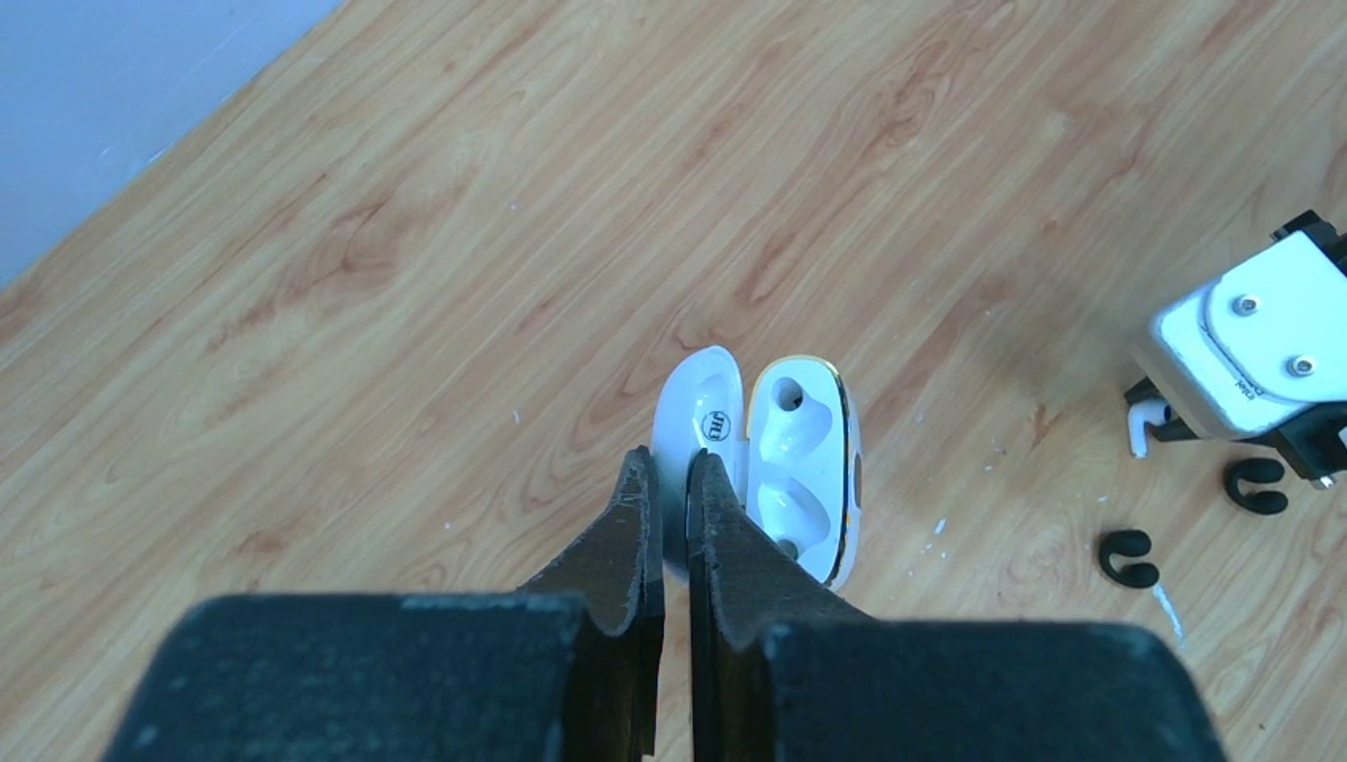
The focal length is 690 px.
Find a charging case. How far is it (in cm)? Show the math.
Location: (783, 440)
Endpoints: (653, 454), (860, 476)
Size in the image = √((860 − 653)² + (476 − 454)²) = 208 px
Actual size ≈ 4.5 cm
Distance from the camera = focal length × actual size ÷ size in the image = 690 × 4.5 ÷ 208 = 14.9 cm
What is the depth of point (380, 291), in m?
0.39
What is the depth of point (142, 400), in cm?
37.8
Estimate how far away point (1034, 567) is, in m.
0.32
